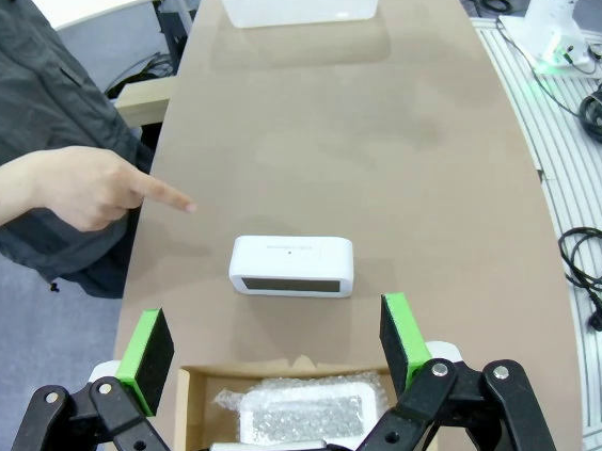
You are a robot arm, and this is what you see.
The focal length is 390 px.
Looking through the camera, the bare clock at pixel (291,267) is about 40 centimeters away.
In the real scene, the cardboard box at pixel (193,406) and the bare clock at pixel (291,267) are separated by 18 centimeters, point to point.
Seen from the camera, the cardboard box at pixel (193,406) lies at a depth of 35 centimeters.
